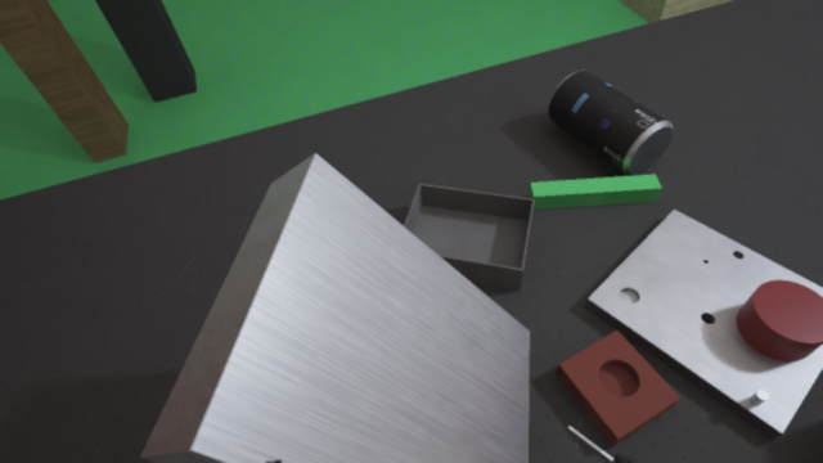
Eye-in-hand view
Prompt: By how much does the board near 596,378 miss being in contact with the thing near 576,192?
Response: 152 mm

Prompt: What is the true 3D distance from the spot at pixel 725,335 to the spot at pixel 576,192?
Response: 180 mm

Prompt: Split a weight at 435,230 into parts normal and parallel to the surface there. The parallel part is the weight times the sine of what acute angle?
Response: 0°

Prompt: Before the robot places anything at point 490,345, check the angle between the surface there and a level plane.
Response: 53°

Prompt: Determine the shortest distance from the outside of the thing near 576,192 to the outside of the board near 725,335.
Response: 25 mm

